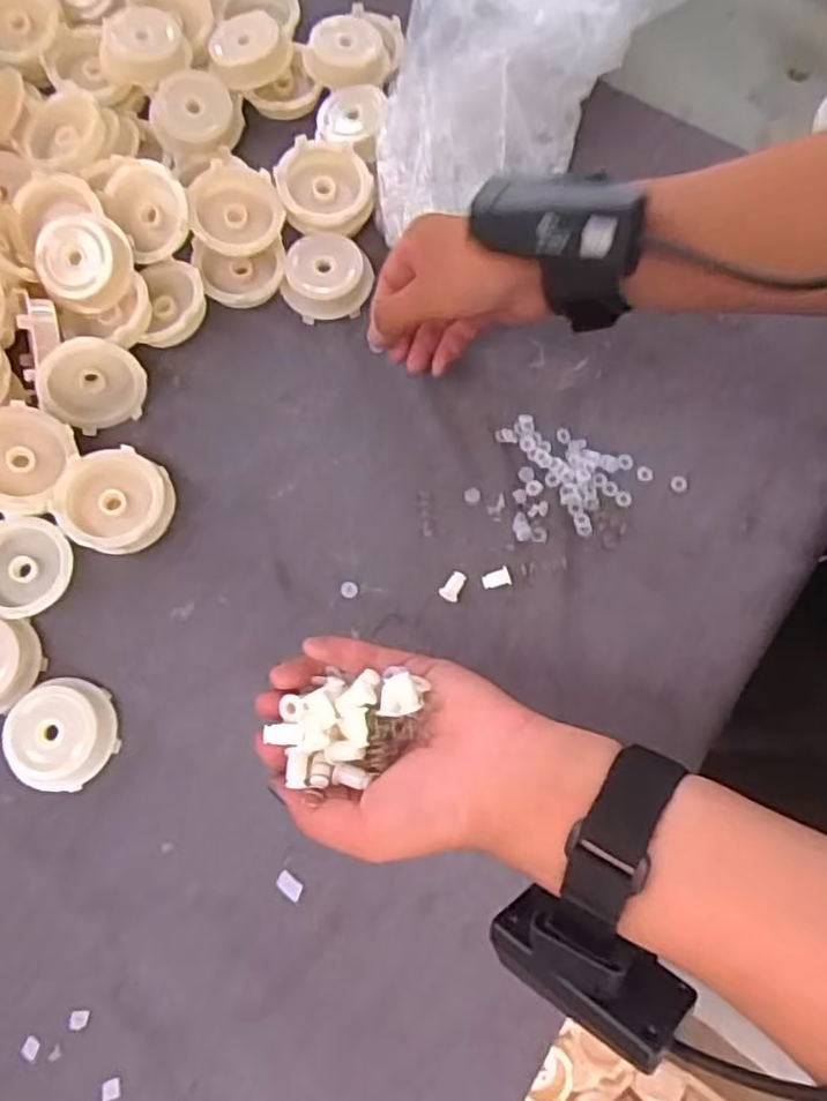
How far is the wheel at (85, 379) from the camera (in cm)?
45.0
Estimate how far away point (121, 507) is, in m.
0.422
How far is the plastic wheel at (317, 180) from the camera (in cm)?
49.0
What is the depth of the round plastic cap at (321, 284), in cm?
47.7
